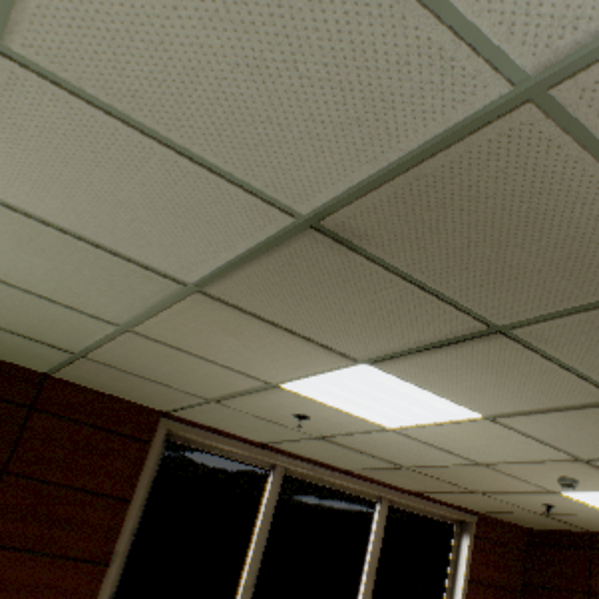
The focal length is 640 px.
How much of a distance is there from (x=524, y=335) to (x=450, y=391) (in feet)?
3.29

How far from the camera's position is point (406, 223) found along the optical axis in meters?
2.09

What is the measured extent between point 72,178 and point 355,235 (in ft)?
3.31

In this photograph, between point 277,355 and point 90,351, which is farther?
point 90,351

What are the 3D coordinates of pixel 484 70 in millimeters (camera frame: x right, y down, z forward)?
(430, -527, 1413)

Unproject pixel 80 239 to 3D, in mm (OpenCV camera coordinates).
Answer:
(-887, -252, 2925)

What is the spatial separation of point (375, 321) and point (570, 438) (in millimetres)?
1868

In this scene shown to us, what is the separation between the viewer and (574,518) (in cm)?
652

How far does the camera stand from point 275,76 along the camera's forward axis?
1647 mm

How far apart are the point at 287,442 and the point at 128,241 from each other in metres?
3.67

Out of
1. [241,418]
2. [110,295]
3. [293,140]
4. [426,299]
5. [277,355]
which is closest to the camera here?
[293,140]

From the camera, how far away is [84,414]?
5.67 meters

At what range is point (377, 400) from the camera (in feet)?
13.4

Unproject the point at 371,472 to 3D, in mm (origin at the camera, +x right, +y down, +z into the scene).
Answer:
(782, 1801, 6583)

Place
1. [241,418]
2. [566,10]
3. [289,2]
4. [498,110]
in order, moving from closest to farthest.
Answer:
[566,10], [289,2], [498,110], [241,418]

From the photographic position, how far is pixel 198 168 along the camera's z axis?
214cm

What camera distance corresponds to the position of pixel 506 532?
25.4ft

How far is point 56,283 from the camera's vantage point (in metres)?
3.50

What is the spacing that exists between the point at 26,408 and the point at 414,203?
14.5 ft

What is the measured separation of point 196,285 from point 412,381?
51.6 inches

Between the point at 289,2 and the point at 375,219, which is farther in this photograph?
the point at 375,219

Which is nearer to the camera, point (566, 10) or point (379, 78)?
point (566, 10)

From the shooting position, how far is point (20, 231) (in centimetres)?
300
